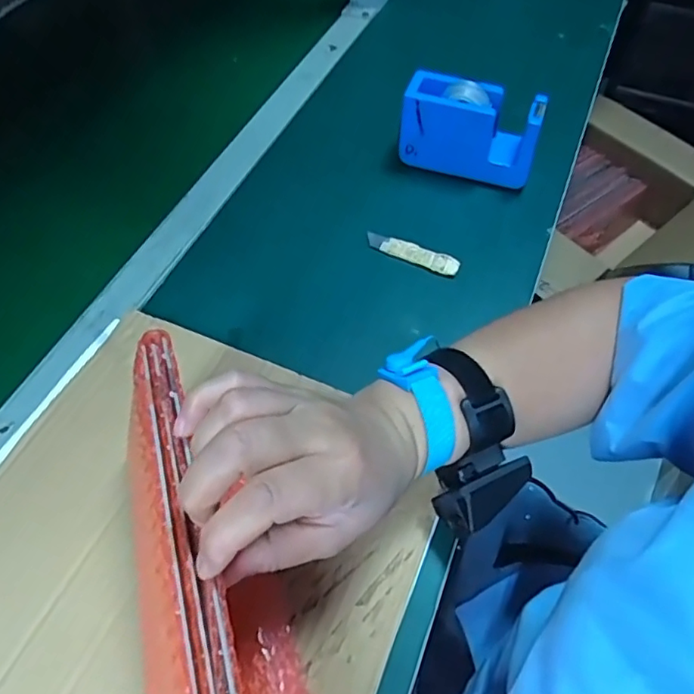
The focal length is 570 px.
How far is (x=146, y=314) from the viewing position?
0.478m

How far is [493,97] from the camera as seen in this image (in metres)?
0.501

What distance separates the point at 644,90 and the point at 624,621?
1588mm

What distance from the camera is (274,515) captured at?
0.788 feet

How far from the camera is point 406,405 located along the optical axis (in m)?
0.327

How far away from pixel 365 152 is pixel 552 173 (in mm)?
190

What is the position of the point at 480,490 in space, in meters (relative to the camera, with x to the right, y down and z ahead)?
(0.081, 0.086, 0.347)

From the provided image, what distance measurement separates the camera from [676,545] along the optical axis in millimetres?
233

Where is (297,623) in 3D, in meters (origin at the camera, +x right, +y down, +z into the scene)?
(-0.028, 0.163, 0.356)

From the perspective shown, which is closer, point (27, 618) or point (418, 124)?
point (27, 618)

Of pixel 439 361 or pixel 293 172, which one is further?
pixel 293 172

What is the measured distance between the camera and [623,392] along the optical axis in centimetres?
35.7

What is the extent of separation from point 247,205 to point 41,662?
38.6 centimetres

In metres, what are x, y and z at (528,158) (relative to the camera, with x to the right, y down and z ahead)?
(0.170, -0.177, 0.512)

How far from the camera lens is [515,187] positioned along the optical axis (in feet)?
1.767

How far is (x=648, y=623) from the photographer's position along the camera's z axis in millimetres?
224

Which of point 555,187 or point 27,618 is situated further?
point 555,187

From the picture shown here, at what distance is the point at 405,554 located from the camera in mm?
373

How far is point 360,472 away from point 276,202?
14.61 inches

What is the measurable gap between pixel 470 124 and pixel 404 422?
319mm

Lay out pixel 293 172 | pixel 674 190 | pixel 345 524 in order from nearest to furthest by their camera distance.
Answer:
pixel 345 524
pixel 293 172
pixel 674 190

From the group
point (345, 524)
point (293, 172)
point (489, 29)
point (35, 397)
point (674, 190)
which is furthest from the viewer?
point (674, 190)
